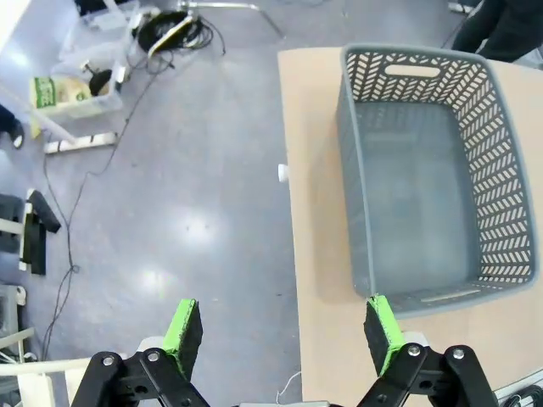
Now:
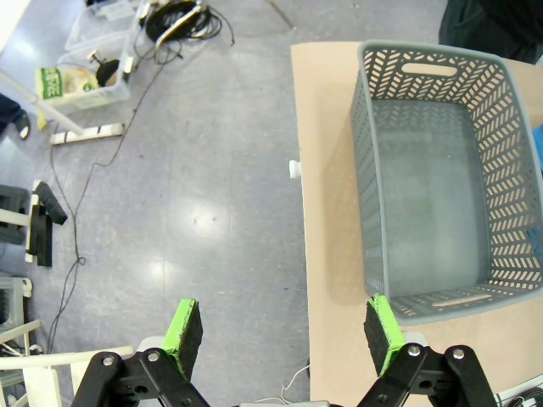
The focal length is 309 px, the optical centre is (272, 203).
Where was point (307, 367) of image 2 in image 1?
[300, 372]
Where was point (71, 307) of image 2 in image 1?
[65, 315]
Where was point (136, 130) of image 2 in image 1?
[128, 139]
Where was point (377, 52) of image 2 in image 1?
[360, 55]
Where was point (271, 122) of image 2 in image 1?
[262, 129]
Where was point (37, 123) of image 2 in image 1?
[31, 132]
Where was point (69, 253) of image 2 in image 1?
[62, 261]
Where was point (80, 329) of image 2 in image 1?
[74, 337]
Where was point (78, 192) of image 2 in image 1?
[71, 200]
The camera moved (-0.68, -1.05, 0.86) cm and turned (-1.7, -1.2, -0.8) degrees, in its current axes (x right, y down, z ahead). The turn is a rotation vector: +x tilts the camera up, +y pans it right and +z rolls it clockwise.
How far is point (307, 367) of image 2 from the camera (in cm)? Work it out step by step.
In image 1: (300, 372)
Lens distortion: too large to triangulate
Estimated depth ≈ 114.7 cm
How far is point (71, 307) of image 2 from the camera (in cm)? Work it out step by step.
In image 1: (65, 315)
Lens distortion: too large to triangulate
Estimated depth ≈ 127.2 cm
